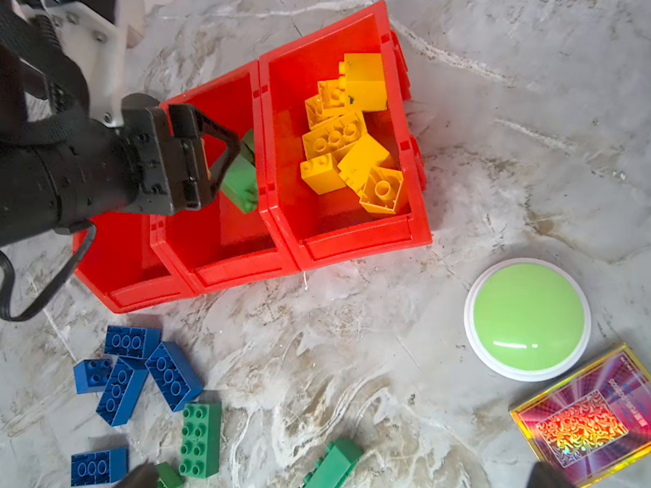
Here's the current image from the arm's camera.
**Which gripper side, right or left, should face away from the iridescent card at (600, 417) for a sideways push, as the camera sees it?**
Left

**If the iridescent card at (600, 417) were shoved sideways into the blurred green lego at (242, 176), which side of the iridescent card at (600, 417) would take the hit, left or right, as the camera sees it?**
Left

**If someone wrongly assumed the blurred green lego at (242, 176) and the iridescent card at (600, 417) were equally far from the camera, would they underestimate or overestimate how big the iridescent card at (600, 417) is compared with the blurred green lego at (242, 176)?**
Overestimate

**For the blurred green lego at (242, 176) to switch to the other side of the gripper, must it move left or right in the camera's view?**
Right

